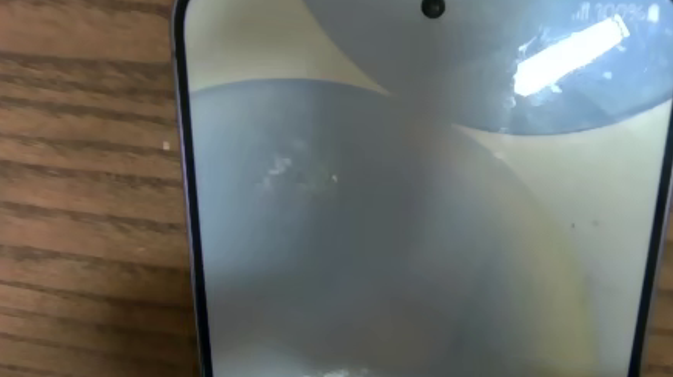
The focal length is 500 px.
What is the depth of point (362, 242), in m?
0.08
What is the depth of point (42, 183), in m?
0.09
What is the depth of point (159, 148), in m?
0.08
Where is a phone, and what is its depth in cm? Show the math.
Pixel: (425, 193)
Endpoints: (191, 238), (662, 238)
Size in pixels = 662 - 191 = 471 px
True size ≈ 7.7 cm
Distance from the camera = focal length · true size / size in pixels = 500 · 7.7 / 471 = 8.2 cm
